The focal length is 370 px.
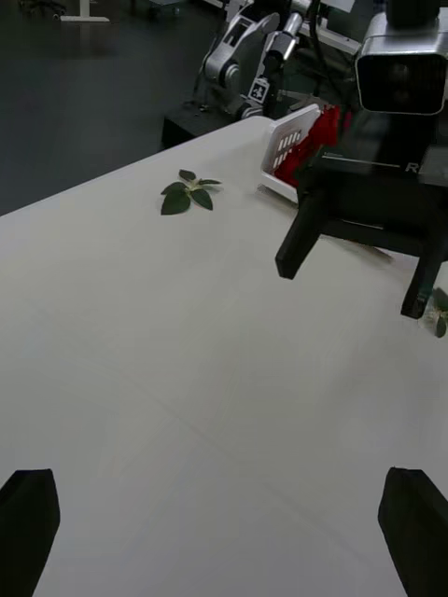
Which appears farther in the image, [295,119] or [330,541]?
[295,119]

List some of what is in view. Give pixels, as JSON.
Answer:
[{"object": "red flowers", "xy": [313, 150]}]

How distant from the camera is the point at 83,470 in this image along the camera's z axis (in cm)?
33.1

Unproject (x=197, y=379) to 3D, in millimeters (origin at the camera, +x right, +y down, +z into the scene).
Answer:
(-28, 93, 424)

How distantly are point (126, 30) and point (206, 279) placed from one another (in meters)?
4.515

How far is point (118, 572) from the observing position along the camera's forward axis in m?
0.288

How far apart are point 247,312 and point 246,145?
1.790ft

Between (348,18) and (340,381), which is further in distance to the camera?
(348,18)

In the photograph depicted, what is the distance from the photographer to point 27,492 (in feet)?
0.291

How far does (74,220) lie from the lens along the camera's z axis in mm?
554

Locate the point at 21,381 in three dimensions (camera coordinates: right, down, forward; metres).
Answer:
(-0.205, 0.084, 0.372)

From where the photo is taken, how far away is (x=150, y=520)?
0.318m

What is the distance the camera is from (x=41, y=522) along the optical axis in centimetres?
9.4

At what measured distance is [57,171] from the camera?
1922 mm

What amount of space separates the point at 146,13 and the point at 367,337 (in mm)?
5554

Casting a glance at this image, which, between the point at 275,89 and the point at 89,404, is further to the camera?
the point at 275,89

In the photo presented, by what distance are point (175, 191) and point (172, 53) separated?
3.900 meters

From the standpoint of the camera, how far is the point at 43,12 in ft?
11.726
